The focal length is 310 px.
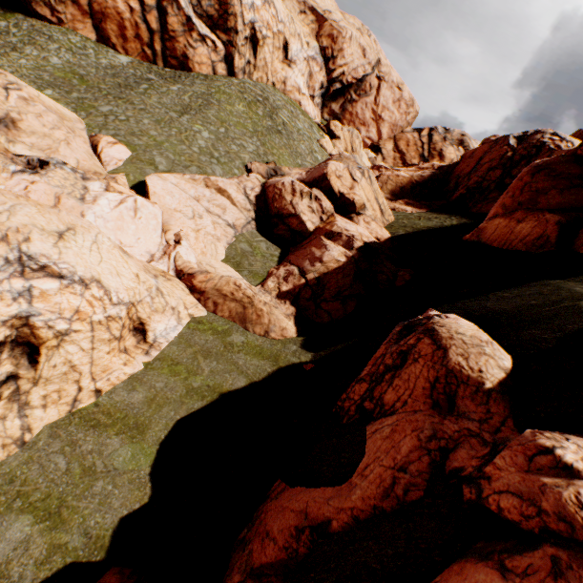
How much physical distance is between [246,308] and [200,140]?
20679 mm

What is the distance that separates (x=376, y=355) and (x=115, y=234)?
47.2 ft

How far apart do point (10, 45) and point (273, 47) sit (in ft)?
103

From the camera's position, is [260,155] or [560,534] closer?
[560,534]

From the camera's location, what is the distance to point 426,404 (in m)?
8.29

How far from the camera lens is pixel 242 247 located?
920 inches

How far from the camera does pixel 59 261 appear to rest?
10471mm

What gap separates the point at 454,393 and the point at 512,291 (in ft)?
26.9

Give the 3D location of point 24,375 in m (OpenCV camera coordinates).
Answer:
(-8.74, 2.75, 10.03)

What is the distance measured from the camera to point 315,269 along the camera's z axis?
20448mm

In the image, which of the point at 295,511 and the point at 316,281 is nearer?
the point at 295,511

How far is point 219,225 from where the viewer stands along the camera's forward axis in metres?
23.5

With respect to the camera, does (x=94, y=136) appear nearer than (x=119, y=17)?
Yes

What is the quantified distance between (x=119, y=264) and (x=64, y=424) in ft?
21.1

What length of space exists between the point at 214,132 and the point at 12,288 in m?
27.7

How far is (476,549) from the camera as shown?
5.17 metres

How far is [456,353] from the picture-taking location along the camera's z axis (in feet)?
28.2

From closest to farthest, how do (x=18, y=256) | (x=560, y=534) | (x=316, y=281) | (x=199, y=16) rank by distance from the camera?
1. (x=560, y=534)
2. (x=18, y=256)
3. (x=316, y=281)
4. (x=199, y=16)

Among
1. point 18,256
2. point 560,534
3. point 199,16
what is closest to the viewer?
point 560,534

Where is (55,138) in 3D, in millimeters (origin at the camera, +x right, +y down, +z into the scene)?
(-15552, -10067, 20255)

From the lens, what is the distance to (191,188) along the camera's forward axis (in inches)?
926

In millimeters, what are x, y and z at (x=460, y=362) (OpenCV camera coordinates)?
(4635, 1941, 8348)

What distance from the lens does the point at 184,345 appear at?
1522 centimetres
